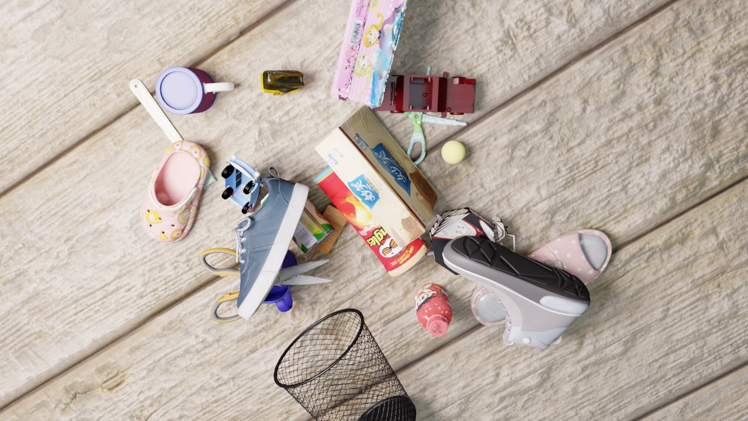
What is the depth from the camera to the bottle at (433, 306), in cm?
92.7
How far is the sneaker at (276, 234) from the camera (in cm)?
83.4
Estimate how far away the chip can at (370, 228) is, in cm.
91.7
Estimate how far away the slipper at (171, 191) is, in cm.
90.7
